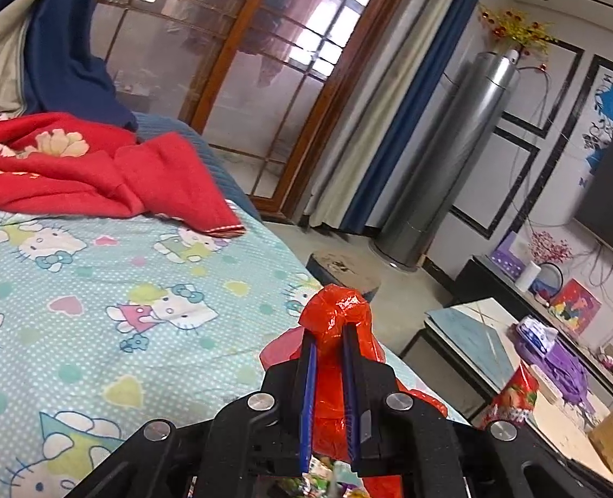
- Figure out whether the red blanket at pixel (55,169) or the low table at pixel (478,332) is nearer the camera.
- Pretty sure it's the red blanket.
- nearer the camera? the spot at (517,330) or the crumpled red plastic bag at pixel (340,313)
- The crumpled red plastic bag at pixel (340,313) is closer to the camera.
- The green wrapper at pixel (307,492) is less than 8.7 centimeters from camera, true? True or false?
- false
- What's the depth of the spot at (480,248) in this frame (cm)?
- Around 228.4 centimeters.
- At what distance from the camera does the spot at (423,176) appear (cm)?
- About 228.3 centimeters.
